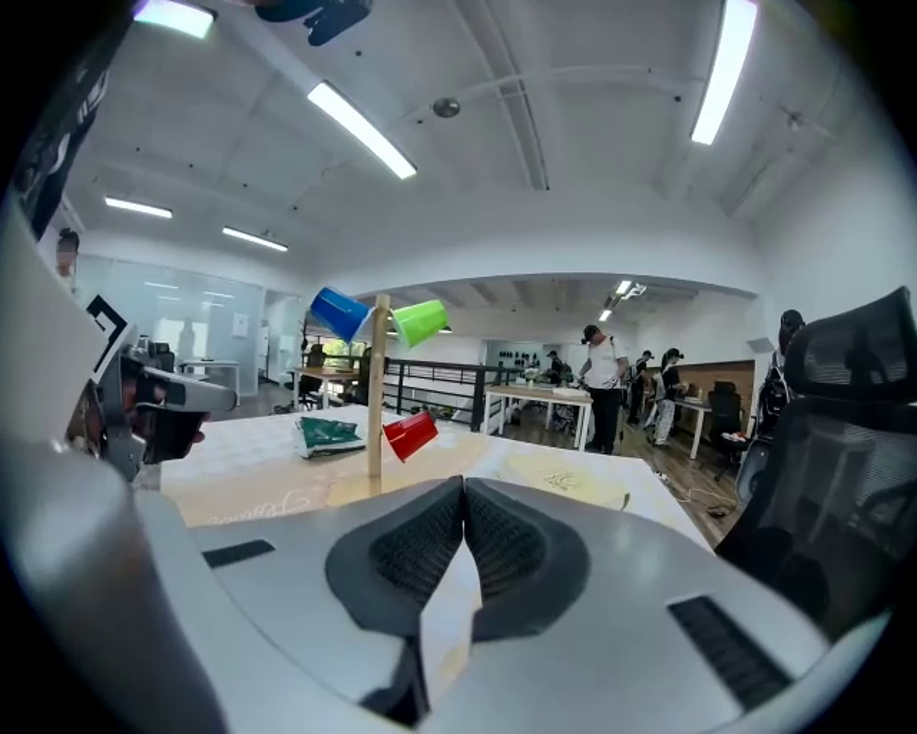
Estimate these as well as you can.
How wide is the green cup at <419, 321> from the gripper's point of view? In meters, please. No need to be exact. 0.05
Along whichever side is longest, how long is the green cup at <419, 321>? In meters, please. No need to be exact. 0.08
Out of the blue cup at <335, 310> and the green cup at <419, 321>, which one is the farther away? green cup
